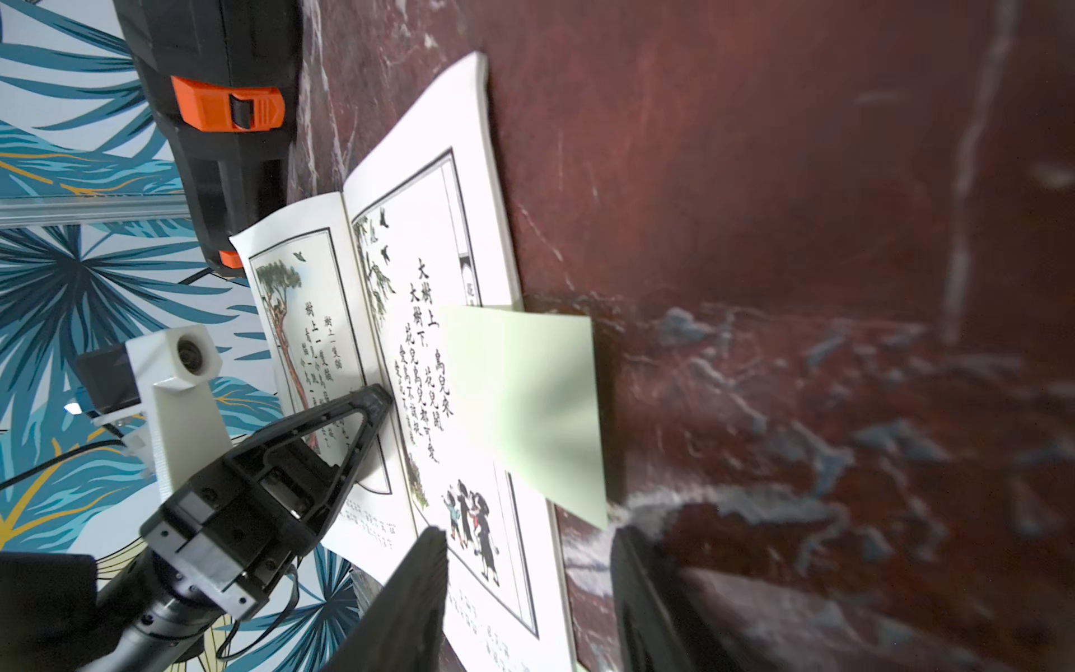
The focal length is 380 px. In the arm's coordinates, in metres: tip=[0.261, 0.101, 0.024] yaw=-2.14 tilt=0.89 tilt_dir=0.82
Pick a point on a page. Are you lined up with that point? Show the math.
Page: pixel (319, 334)
Where the gripper would land if lowered vertically: (572, 516)
Gap right in the picture ~ -0.208 m
Gap up in the picture ~ -0.002 m
Picture right, in the arm's axes = (cos(yaw), sin(yaw)) = (cos(-2.14), sin(-2.14)) = (-0.539, -0.842)
Picture up, in the arm's axes = (-sin(yaw), cos(yaw)) = (0.842, -0.539)
Move = gap right * picture right + gap up * picture up = -0.208 * (-0.539, -0.842) + (-0.002) * (0.842, -0.539) = (0.110, 0.176) m
Target = tip + move = (0.261, 0.101) + (0.110, 0.176) = (0.371, 0.277) m
Distance to move = sqrt(0.110**2 + 0.176**2) = 0.208 m
Lined up (within 0.02 m)? 0.208 >= 0.02, so no
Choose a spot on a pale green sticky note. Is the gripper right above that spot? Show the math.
Pale green sticky note: pixel (517, 358)
Where the gripper would land if lowered vertically: (572, 516)
Gap right in the picture ~ -0.024 m
Gap up in the picture ~ 0.037 m
Picture right, in the arm's axes = (cos(yaw), sin(yaw)) = (cos(-2.14), sin(-2.14)) = (-0.539, -0.842)
Picture up, in the arm's axes = (-sin(yaw), cos(yaw)) = (0.842, -0.539)
Move = gap right * picture right + gap up * picture up = -0.024 * (-0.539, -0.842) + 0.037 * (0.842, -0.539) = (0.044, 0.000) m
Target = tip + move = (0.261, 0.101) + (0.044, 0.000) = (0.305, 0.101) m
Distance to move = sqrt(0.044**2 + 0.000**2) = 0.044 m
Lined up (within 0.02 m)? 0.044 >= 0.02, so no
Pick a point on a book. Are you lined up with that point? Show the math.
Book: pixel (371, 323)
Where the gripper would land if lowered vertically: (572, 516)
Gap right in the picture ~ -0.162 m
Gap up in the picture ~ 0.012 m
Picture right, in the arm's axes = (cos(yaw), sin(yaw)) = (cos(-2.14), sin(-2.14)) = (-0.539, -0.842)
Picture up, in the arm's axes = (-sin(yaw), cos(yaw)) = (0.842, -0.539)
Move = gap right * picture right + gap up * picture up = -0.162 * (-0.539, -0.842) + 0.012 * (0.842, -0.539) = (0.097, 0.130) m
Target = tip + move = (0.261, 0.101) + (0.097, 0.130) = (0.358, 0.231) m
Distance to move = sqrt(0.097**2 + 0.130**2) = 0.162 m
Lined up (within 0.02 m)? 0.162 >= 0.02, so no
